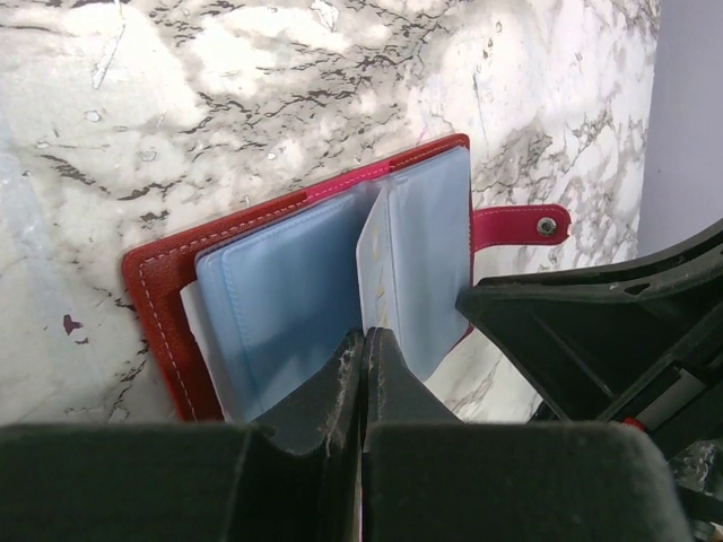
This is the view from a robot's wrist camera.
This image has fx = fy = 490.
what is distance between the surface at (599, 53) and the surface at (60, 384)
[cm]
39.3 cm
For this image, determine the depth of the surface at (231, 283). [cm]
13.1 cm
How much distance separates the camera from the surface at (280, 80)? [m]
0.145 m
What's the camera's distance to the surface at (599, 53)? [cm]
35.5 cm
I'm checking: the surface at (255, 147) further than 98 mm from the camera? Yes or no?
Yes
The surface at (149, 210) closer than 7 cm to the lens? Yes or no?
No
